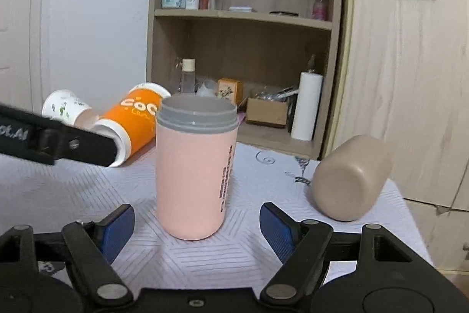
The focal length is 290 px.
Suppose a sound pulse were emitted from the camera. Which would it hit sooner, the orange cup or the pink tumbler?
Answer: the pink tumbler
For which would a laser rangefinder at the camera measure a shorter light flight time: the pink tumbler or the orange cup?
Answer: the pink tumbler
Poking the orange cup so it moves away from the image's vertical centre line: right or left side?
Answer: right
